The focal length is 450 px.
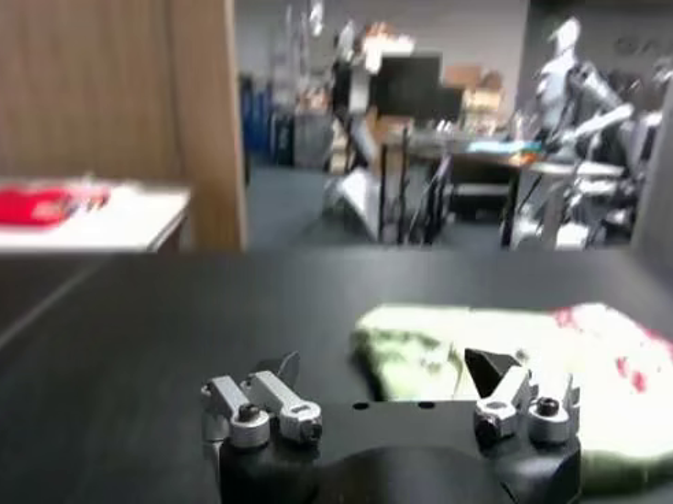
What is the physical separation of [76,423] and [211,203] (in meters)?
0.958

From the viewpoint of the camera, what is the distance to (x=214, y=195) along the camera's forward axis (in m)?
1.230

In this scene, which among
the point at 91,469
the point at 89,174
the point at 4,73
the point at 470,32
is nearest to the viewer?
the point at 91,469

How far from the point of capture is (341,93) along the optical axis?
10.275 ft

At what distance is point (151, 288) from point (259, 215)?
350.6 centimetres

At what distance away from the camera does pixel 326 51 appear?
7573 mm

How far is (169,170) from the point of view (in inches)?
58.20

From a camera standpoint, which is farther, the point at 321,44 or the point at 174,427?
the point at 321,44

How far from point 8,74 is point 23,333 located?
1.122 meters

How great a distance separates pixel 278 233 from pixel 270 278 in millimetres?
2968

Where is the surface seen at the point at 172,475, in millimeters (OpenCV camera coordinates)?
(-107, 146, 299)

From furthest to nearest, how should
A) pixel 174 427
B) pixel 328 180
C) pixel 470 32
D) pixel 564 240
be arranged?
pixel 470 32
pixel 328 180
pixel 564 240
pixel 174 427

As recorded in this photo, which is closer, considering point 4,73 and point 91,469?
point 91,469

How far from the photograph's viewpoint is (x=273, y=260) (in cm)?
67.3

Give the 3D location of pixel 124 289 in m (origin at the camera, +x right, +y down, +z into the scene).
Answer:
(-0.261, 0.046, 0.572)

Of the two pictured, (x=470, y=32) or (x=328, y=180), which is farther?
(x=470, y=32)

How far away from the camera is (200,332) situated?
476mm

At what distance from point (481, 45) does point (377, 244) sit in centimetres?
563.6

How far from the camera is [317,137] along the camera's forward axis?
6.289 meters

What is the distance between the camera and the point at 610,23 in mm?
6402

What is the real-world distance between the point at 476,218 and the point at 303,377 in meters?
3.982

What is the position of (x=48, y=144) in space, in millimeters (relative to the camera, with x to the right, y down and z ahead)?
(-828, -310, 1347)

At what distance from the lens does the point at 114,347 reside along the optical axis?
44.5 cm
